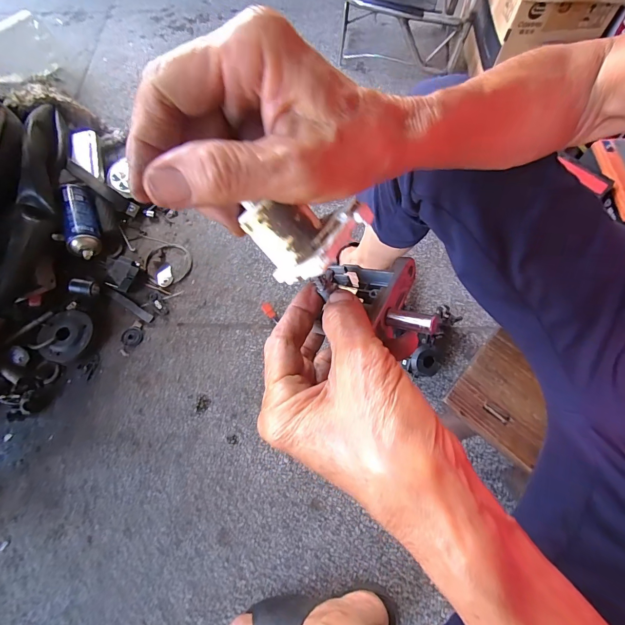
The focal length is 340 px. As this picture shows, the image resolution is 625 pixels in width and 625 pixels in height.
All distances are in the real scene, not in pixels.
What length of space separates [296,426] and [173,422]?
1.820ft

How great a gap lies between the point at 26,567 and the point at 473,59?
4.874 feet

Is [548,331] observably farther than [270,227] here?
Yes

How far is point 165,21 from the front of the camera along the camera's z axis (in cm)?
112.3

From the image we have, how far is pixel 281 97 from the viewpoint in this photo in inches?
5.11

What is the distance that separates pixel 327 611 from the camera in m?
0.438

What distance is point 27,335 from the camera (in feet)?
2.186

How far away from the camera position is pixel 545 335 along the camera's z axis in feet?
1.142

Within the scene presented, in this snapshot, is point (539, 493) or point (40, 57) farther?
point (40, 57)

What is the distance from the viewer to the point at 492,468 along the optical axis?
582 mm

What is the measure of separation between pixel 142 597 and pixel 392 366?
642 mm

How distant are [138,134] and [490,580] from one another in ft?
0.668

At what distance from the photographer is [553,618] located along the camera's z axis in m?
0.120

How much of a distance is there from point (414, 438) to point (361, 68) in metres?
1.183

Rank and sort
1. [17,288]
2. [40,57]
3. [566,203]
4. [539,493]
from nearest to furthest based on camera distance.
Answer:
[566,203]
[539,493]
[17,288]
[40,57]

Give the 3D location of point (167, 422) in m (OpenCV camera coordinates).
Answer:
(-0.265, 0.201, 0.618)

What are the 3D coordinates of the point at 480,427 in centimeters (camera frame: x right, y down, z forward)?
(21.7, 14.9, 43.5)

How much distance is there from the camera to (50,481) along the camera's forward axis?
59.1cm

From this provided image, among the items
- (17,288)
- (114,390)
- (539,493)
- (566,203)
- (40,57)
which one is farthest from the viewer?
(40,57)

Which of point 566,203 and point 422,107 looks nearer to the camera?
point 422,107

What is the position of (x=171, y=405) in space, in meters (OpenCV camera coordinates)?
(-0.263, 0.173, 0.629)

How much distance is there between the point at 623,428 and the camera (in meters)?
0.311

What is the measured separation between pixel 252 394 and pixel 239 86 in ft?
1.852
